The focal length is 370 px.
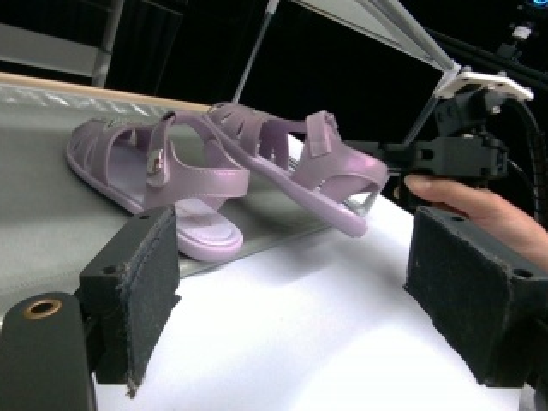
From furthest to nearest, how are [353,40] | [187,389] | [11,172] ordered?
[353,40], [11,172], [187,389]

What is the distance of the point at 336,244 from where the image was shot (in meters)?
0.373

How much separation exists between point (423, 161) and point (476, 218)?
0.203 feet

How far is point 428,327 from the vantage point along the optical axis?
1.030 ft

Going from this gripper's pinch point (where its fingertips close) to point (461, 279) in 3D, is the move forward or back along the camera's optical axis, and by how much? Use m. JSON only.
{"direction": "back", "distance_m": 0.031}

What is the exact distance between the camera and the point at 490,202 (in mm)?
286

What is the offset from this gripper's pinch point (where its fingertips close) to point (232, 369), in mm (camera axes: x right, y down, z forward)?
(-28, 79, 81)

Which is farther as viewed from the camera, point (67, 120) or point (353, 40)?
point (353, 40)

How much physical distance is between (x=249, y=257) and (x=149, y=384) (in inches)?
5.26

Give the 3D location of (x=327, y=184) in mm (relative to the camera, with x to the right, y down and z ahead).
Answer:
(40, -16, 280)

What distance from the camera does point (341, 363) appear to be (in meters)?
0.234

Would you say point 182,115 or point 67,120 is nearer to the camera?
point 182,115

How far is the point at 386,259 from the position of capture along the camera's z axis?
15.47 inches

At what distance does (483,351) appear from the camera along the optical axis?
7.6 cm

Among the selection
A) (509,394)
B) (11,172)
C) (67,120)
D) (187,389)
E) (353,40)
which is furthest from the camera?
(353,40)

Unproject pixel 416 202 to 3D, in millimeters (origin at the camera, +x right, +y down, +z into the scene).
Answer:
(117, -2, 309)

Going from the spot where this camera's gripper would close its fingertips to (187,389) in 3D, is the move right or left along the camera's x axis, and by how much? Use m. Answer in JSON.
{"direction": "left", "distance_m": 0.047}

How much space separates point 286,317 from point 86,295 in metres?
0.196

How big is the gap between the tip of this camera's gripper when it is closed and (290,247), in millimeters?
218

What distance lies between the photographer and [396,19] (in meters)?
0.253

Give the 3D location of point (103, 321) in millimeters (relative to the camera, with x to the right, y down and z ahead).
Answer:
(-32, 21, 68)

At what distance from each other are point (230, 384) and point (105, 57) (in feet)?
6.373

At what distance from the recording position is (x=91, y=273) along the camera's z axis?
66 mm

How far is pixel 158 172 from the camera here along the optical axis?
8.93 inches

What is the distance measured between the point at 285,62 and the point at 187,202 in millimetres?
1405

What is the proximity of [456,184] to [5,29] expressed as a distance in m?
1.774

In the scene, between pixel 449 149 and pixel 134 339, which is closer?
pixel 134 339
